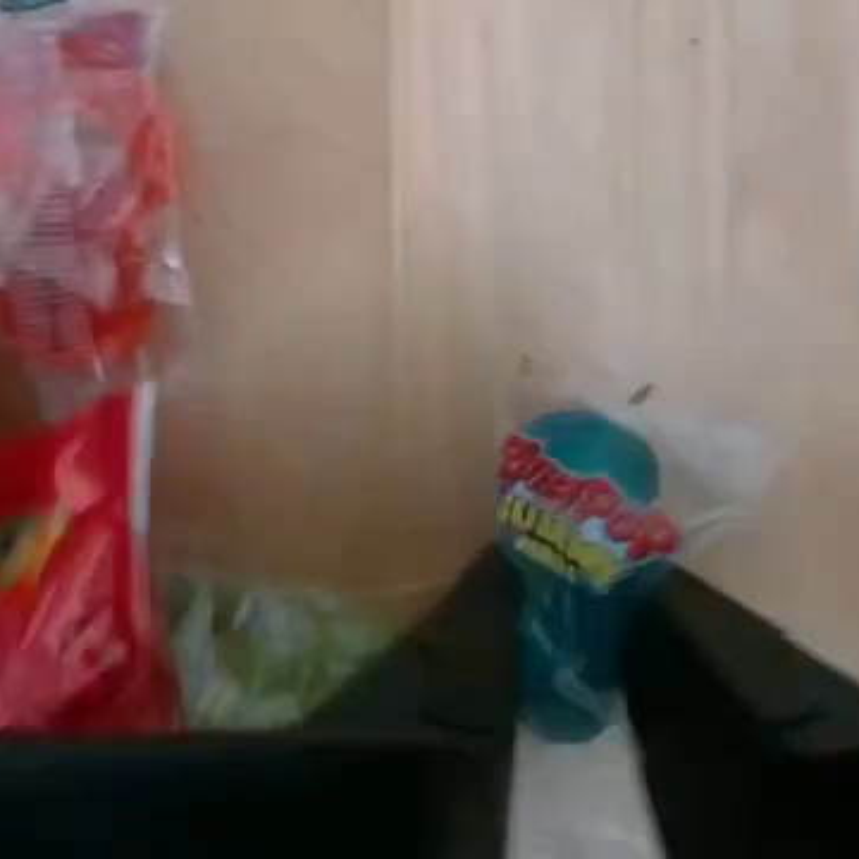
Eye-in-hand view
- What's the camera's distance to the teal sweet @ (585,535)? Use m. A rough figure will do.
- ~0.08 m.
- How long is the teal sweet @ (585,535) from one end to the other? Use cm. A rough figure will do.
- ~4 cm.
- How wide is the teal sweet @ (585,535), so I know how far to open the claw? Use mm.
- ~16 mm.
